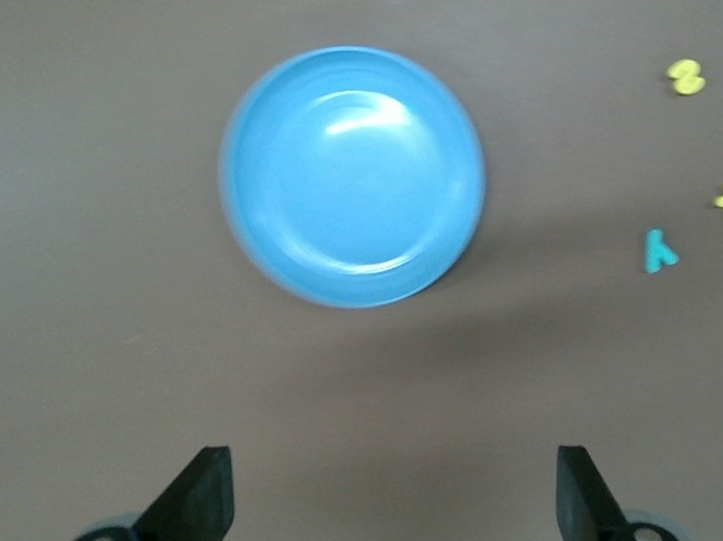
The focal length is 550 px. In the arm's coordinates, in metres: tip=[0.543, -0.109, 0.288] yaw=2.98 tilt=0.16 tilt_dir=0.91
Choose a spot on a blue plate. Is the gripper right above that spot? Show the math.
Blue plate: at (352, 167)
Where the gripper would land: (443, 252)
Offset right in the picture ≈ -0.071 m
Offset up in the picture ≈ 0.065 m
Picture right, in the arm's axes = (cos(yaw), sin(yaw)) = (cos(2.98), sin(2.98)) = (-0.987, 0.161)
Picture up, in the arm's axes = (-sin(yaw), cos(yaw)) = (-0.161, -0.987)
Move = offset right · picture right + offset up · picture up = -0.071 · (-0.987, 0.161) + 0.065 · (-0.161, -0.987) = (0.060, -0.076) m
Target = tip + move = (0.543, -0.109) + (0.060, -0.076) = (0.603, -0.185) m
Distance to move = √(0.060² + (-0.076)²) = 0.097 m
Lined up (within 0.02 m)? 0.097 ≥ 0.02, so no
